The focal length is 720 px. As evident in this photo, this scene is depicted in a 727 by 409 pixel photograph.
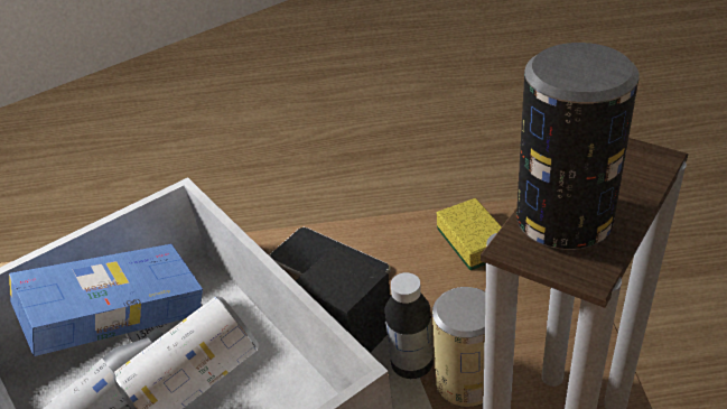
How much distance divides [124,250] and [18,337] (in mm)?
154

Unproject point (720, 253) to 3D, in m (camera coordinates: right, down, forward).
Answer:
(0.906, 0.125, 1.795)

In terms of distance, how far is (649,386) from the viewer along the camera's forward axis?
59.87 inches

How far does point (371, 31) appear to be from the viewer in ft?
9.513

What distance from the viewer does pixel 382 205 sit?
206.9 centimetres

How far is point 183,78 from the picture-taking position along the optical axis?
2743 millimetres

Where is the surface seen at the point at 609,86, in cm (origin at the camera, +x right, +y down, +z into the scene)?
(13.9, -6.6, 40.4)

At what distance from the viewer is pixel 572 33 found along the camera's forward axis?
2.745 m

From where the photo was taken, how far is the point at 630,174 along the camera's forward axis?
0.534 metres

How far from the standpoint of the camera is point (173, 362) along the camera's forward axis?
26.05 inches

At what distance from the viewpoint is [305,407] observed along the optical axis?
0.777 meters

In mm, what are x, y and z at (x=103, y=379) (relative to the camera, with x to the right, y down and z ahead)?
(-251, 170, 711)

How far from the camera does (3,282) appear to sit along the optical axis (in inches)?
32.34
